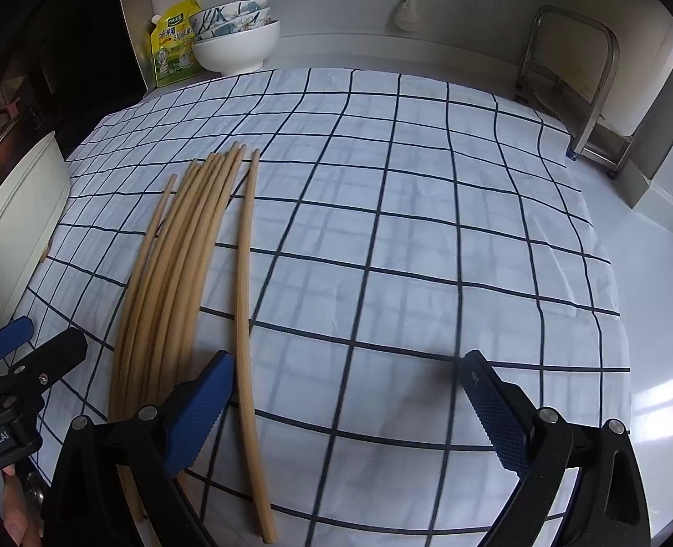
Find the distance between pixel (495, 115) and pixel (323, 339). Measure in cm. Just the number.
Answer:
24.6
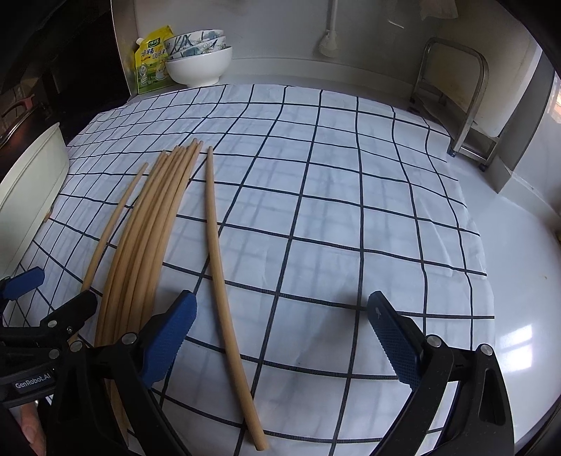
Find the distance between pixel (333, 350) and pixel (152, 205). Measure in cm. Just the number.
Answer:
16.1
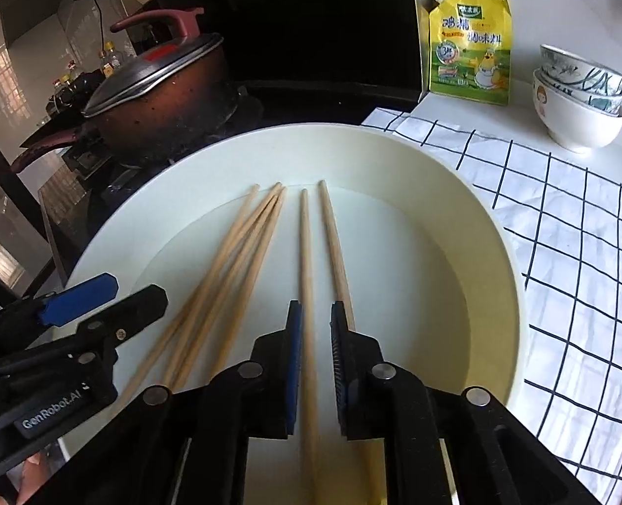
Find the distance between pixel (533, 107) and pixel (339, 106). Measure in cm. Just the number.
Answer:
29.9
